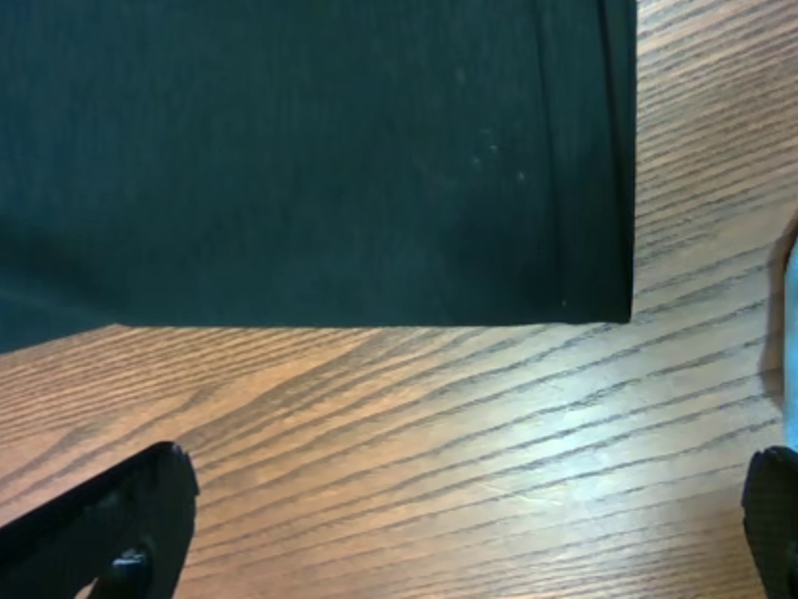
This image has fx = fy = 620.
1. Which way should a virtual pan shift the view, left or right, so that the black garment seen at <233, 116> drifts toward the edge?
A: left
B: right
B
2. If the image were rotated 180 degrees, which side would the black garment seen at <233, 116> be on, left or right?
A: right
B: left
A
